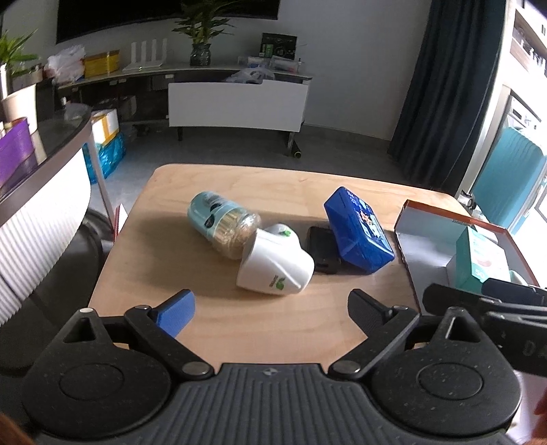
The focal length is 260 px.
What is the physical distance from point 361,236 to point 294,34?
138.1 cm

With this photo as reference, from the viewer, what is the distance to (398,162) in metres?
1.380

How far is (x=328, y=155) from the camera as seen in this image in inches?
53.08

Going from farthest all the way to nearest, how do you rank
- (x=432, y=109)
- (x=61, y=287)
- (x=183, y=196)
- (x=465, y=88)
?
(x=432, y=109)
(x=465, y=88)
(x=61, y=287)
(x=183, y=196)

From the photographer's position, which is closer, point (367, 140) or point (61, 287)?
point (61, 287)

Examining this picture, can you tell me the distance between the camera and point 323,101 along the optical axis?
1.378 metres

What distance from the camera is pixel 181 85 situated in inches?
33.98

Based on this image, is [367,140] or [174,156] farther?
[367,140]

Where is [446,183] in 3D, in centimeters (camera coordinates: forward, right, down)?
(108.2, 90.2, -26.6)

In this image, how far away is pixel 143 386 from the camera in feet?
0.159

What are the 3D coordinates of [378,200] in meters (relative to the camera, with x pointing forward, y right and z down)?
(0.366, 0.163, -0.054)

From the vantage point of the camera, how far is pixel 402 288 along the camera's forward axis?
24.2cm

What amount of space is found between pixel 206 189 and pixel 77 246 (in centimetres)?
64.7

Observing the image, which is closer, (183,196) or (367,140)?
(183,196)

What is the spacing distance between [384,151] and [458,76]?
781mm

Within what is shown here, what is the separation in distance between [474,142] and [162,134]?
66.86 inches

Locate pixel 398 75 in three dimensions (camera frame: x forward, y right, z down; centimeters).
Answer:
(119.8, 76.8, -97.6)

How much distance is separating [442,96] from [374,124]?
22.21 inches

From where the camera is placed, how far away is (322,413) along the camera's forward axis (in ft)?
0.146

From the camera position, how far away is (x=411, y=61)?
1116 mm

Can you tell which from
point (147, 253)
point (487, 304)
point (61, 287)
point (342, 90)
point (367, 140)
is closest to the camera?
point (487, 304)

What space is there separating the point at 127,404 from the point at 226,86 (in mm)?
1077

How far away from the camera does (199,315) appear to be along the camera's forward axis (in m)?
0.196
